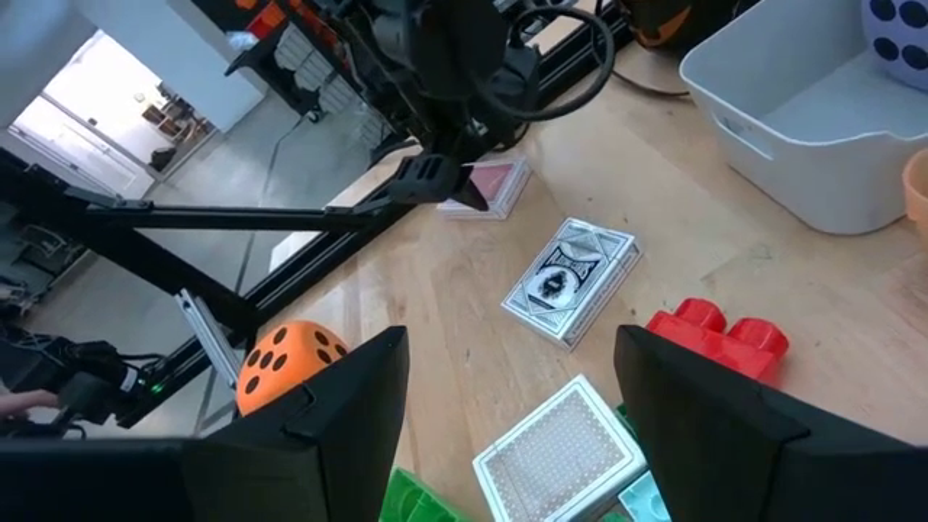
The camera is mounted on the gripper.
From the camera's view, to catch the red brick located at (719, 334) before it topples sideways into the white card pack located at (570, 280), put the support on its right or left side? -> left
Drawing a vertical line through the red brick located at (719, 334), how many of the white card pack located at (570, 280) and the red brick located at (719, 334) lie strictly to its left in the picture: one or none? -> one
